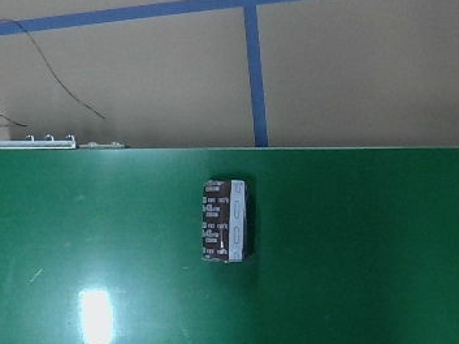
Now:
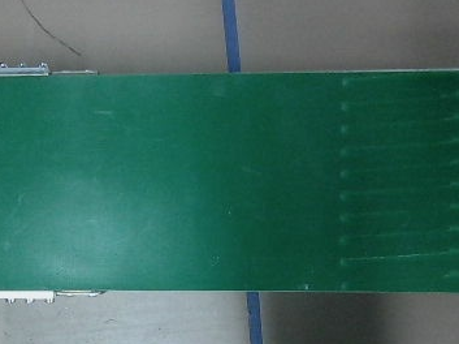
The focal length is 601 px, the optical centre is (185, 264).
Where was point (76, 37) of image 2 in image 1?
[101, 100]
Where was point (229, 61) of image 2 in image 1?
[255, 126]
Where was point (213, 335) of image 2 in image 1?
out of view
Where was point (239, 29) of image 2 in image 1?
[266, 95]
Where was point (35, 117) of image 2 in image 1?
[62, 190]
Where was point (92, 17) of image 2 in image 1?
[118, 81]
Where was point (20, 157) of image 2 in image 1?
[45, 229]
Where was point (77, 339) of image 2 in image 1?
out of view
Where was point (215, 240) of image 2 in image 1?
[242, 315]
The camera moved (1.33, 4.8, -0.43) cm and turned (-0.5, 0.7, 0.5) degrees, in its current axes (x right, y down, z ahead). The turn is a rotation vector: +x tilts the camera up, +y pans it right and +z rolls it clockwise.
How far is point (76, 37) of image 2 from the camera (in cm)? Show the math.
In image 1: (101, 100)
Lens distortion: small
Without the rotation = (101, 100) rotated by (0.5, -0.7, -0.5) degrees = (92, 95)
Disparity in y = 95 - 37 = 58 px
Pixels from centre = 95 - 264 = -169 px
Depth = (focal length × move down - pixels from centre × move ahead) / disparity = (601 × 4.8 - (-169) × (-0.43)) / 58 = (2884.8 - 72.67) / 58 = 2812.13 / 58 = 48.5 cm
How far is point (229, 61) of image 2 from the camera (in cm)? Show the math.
In image 1: (255, 126)
Lens distortion: small
Without the rotation = (255, 126) rotated by (0.5, -0.7, -0.5) degrees = (246, 120)
Disparity in y = 120 - 61 = 59 px
Pixels from centre = 120 - 264 = -144 px
Depth = (focal length × move down - pixels from centre × move ahead) / disparity = (601 × 4.8 - (-144) × (-0.43)) / 59 = (2884.8 - 61.92) / 59 = 2822.88 / 59 = 47.8 cm
